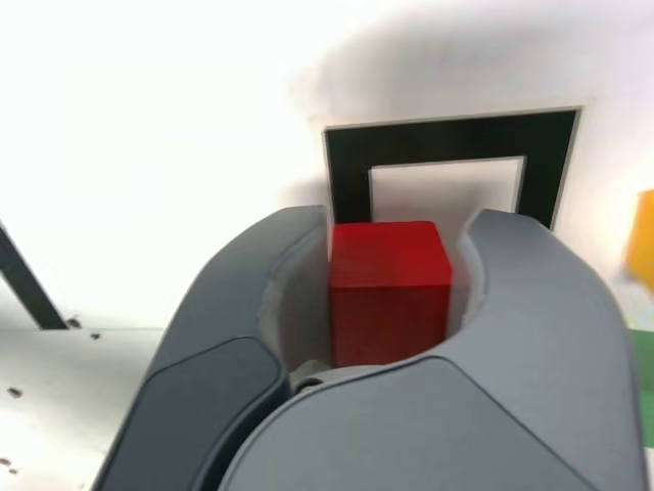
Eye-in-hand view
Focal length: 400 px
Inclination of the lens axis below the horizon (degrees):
56°
